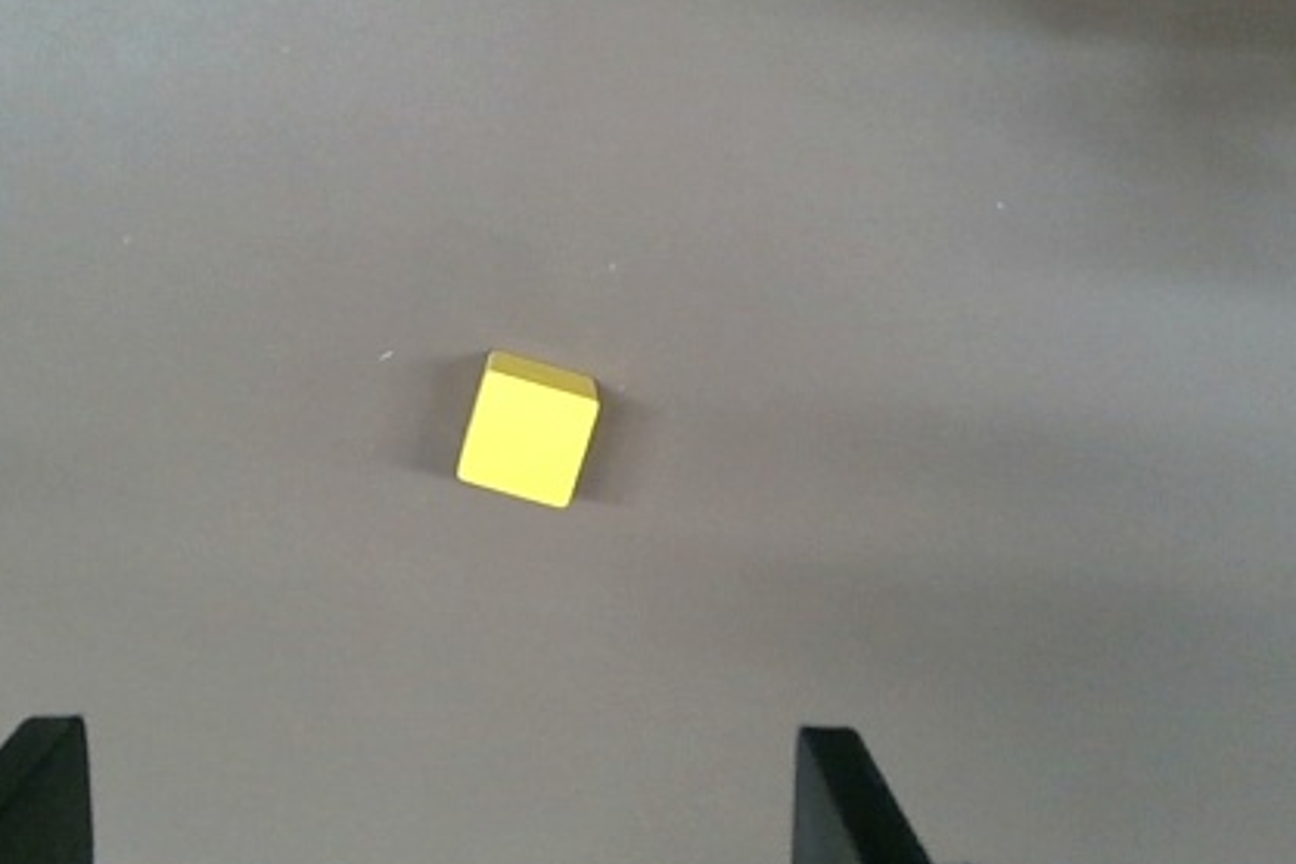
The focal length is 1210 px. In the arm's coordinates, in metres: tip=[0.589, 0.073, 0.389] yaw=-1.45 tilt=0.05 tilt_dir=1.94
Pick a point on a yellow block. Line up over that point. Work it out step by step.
Yellow block: pixel (536, 408)
Going straight down, the gripper lands at: (545, 338)
Error right in the image: about -0.003 m
Error up in the image: about -0.023 m
Image right, in the arm's axes = (cos(yaw), sin(yaw)) = (cos(-1.45), sin(-1.45)) = (0.121, -0.993)
Image up, in the arm's axes = (-sin(yaw), cos(yaw)) = (0.993, 0.121)
Move = error right * image right + error up * image up = -0.003 * (0.121, -0.993) + (-0.023) * (0.993, 0.121) = (-0.023, 0.000) m
Target = tip + move = (0.589, 0.073) + (-0.023, 0.000) = (0.566, 0.073) m
Distance to move = sqrt((-0.023)^2 + 0.000^2) = 0.023 m
Lined up to begin with (within 0.02 m)? 0.023 >= 0.02, so no
